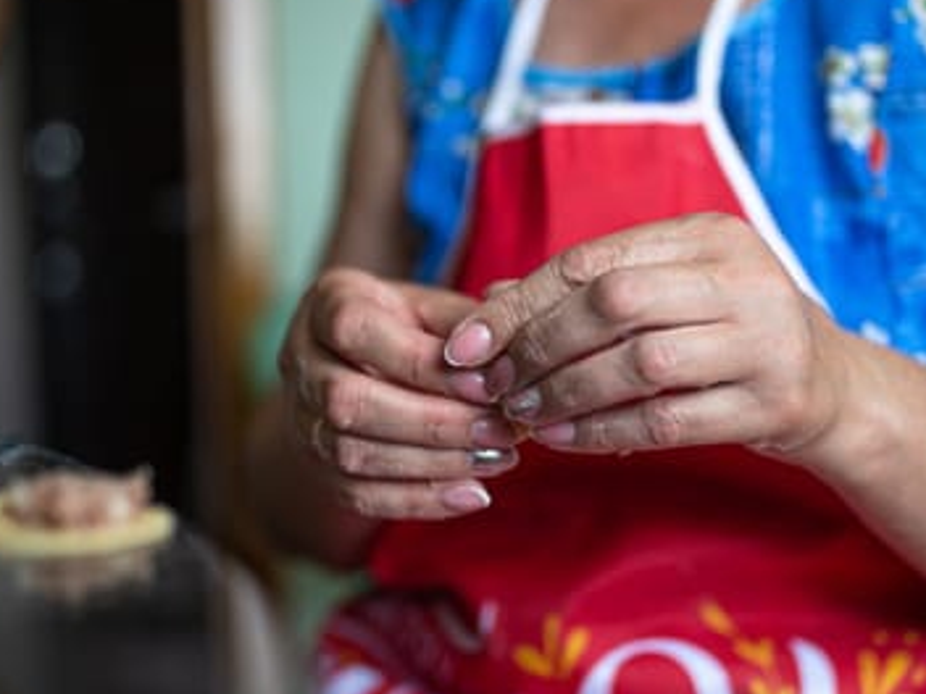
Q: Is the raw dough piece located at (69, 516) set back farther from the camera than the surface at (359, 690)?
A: No
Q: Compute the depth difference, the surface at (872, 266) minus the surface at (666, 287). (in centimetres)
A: 25.6
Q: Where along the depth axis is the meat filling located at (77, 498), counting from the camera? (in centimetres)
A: 69.8
